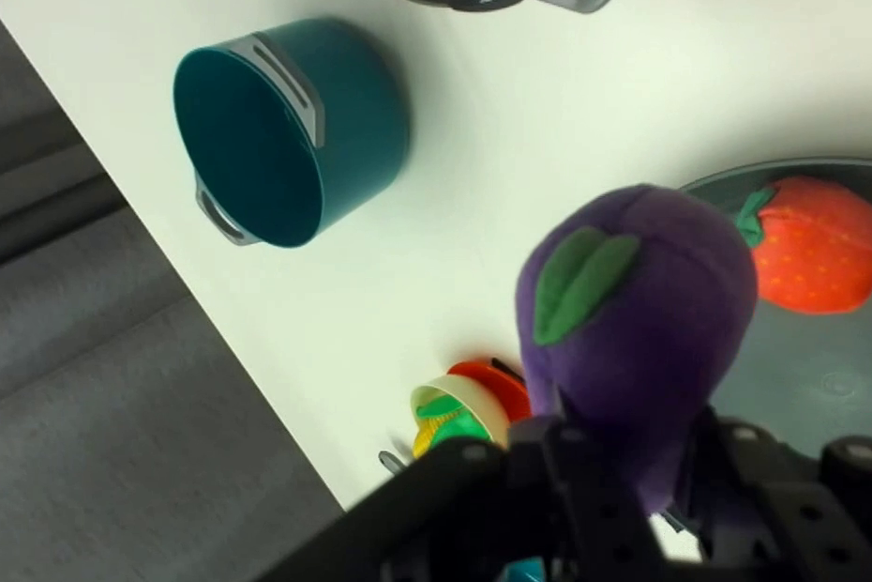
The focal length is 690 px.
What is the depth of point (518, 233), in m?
0.406
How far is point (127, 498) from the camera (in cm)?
106.1
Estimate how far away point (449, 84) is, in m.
0.373
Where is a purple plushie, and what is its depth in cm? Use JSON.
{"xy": [637, 281], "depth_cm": 12.9}
